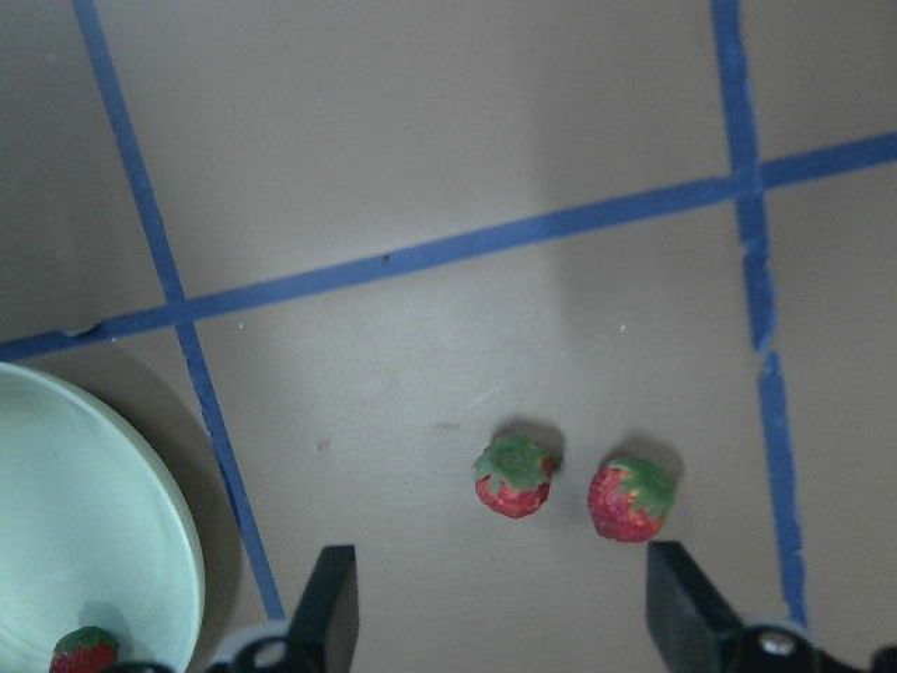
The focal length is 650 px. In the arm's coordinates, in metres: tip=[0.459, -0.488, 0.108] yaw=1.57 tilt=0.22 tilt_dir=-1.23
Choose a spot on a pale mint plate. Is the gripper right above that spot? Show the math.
Pale mint plate: at (98, 532)
Spot straight below the gripper: (539, 430)
Error right in the picture ~ -0.218 m
Error up in the picture ~ -0.062 m
Picture right, in the arm's axes = (cos(yaw), sin(yaw)) = (cos(1.57), sin(1.57)) = (0.001, 1.000)
Picture up, in the arm's axes = (-sin(yaw), cos(yaw)) = (-1.000, 0.001)
Move = error right * picture right + error up * picture up = -0.218 * (0.001, 1.000) + (-0.062) * (-1.000, 0.001) = (0.062, -0.218) m
Goal = tip + move = (0.459, -0.488) + (0.062, -0.218) = (0.521, -0.706) m
Length of the move = sqrt(0.062**2 + (-0.218)**2) = 0.227 m
Lined up (within 0.02 m)? 0.227 >= 0.02, so no
